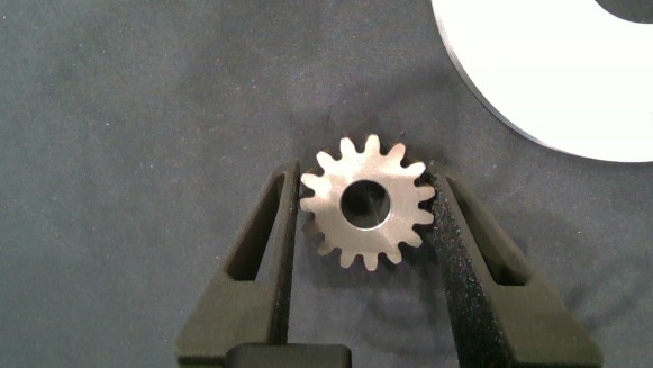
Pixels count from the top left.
The distance between the camera and the spot at pixel (183, 6) comes out to 13 cm.
The camera depth at the spot at pixel (137, 44) is 13 cm.
In camera coordinates, the spot at pixel (102, 87) has a depth of 14 cm.
From the lens, the spot at pixel (561, 195) is about 13 cm away.
In camera coordinates, the spot at pixel (87, 252) has a depth of 15 cm.
